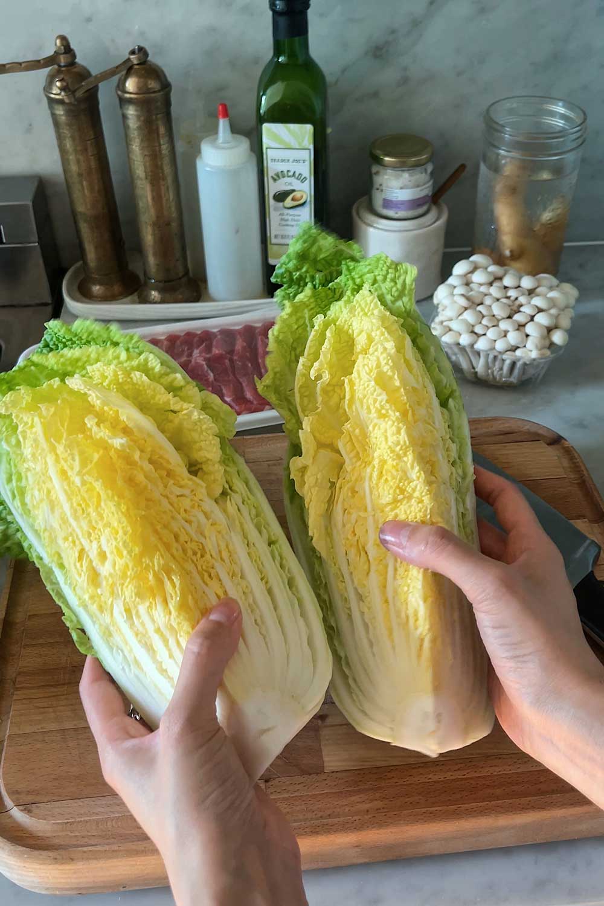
[INFO] camera range to the glass mason jar near (x=528, y=180): 36.5 inches
[INFO] length (the glass mason jar near (x=528, y=180)): 5.8 inches
[INFO] larger physical object the quarter-cut napa cabbage near (x=373, y=480) or the plastic squeeze bottle near (x=230, y=215): the quarter-cut napa cabbage
[INFO] the brass pepper grinder near (x=155, y=180) end-to-end length: 8.4 inches
[INFO] the plastic squeeze bottle near (x=230, y=215) camera distance: 37.1 inches
[INFO] depth at the white ceramic tray near (x=211, y=325): 36.7 inches
[INFO] distance from camera to the white rectangular plate near (x=148, y=310): 38.3 inches
